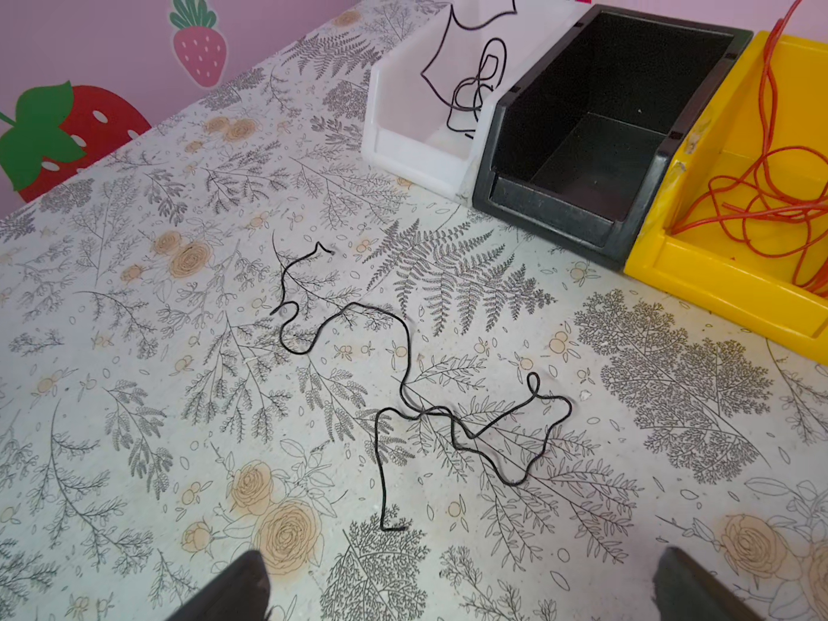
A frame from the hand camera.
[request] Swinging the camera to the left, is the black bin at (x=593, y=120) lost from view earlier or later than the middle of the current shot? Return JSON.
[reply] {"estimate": "earlier"}
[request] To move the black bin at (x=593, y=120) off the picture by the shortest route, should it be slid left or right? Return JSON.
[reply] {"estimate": "right"}
